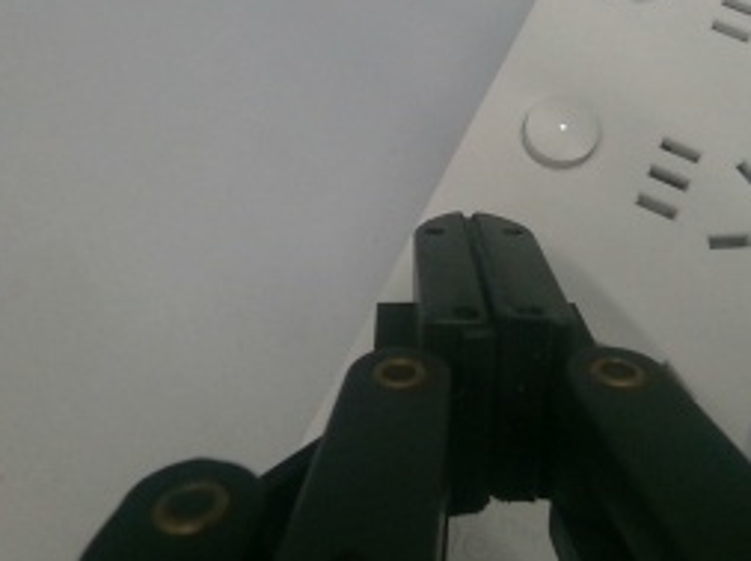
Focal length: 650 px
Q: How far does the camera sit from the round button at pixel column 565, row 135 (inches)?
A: It's roughly 4.8 in from the lens.
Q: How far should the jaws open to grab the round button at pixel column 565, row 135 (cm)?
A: That'd be about 1.4 cm.
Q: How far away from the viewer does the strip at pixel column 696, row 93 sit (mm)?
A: Close to 125 mm.
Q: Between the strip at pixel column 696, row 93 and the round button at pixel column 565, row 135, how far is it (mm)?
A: Looks like 28 mm.
